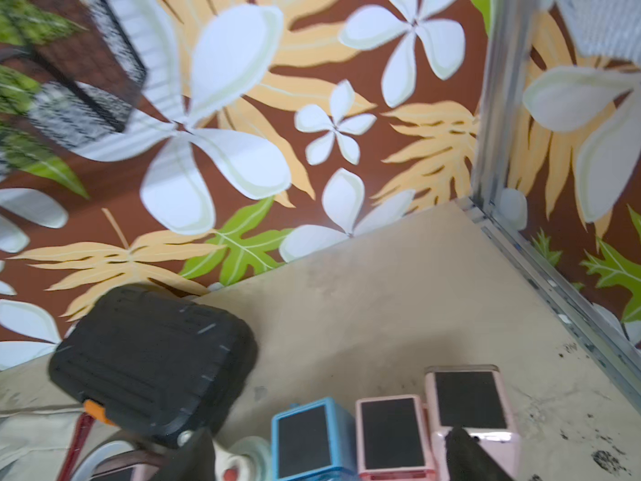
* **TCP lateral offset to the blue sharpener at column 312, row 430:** 1.3 cm left
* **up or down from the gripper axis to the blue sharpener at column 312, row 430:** down
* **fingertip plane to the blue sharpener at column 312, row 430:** 9.7 cm
